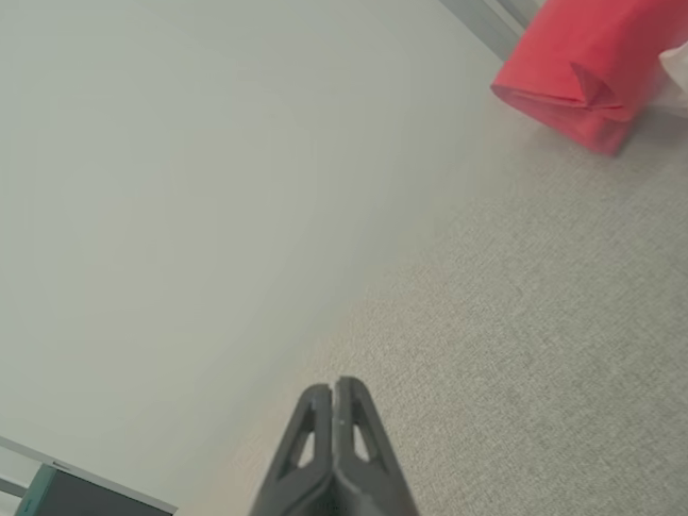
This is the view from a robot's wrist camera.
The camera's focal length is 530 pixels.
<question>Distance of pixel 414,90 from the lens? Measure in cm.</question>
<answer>70.3 cm</answer>
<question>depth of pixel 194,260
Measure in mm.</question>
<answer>772 mm</answer>
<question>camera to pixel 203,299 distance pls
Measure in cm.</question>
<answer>79.4 cm</answer>
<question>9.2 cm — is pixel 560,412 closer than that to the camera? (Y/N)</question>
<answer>N</answer>
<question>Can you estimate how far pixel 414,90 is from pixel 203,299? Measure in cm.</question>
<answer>41.4 cm</answer>
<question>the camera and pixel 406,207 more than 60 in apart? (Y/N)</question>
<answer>N</answer>
